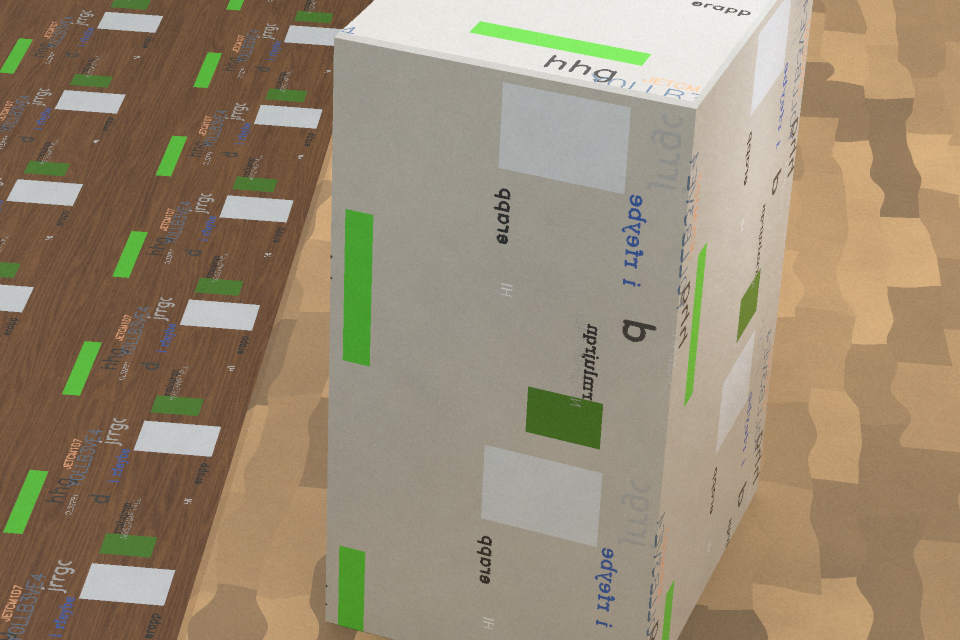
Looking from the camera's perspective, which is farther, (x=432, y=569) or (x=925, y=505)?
(x=925, y=505)

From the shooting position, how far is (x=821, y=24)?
759mm

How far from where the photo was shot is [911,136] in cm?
69.7

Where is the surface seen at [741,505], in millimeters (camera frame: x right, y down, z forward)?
(53, 38, 533)

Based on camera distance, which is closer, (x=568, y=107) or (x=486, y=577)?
(x=568, y=107)

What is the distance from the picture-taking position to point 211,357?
2.421 m

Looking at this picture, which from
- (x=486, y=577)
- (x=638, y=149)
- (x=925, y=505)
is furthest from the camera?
(x=925, y=505)

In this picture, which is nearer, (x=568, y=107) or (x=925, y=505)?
(x=568, y=107)

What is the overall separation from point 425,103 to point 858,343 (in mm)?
193

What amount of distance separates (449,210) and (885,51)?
325 millimetres

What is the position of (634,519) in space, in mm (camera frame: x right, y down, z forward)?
(27, 35, 463)

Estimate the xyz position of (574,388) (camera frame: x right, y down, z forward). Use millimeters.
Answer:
(16, 12, 455)

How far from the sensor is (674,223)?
0.432m

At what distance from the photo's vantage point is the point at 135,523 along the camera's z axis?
7.169ft

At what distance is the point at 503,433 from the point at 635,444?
0.081 ft

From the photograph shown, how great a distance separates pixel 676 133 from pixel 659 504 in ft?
0.235

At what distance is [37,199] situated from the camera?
2.676 metres

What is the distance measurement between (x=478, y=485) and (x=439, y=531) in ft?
0.046

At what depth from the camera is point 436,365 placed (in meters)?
0.463

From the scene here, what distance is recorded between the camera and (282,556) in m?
0.519

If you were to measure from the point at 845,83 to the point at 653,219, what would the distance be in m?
0.303

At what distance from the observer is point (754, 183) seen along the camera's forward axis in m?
0.477

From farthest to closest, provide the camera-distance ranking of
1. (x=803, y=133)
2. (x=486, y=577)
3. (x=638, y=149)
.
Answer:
(x=803, y=133) > (x=486, y=577) > (x=638, y=149)
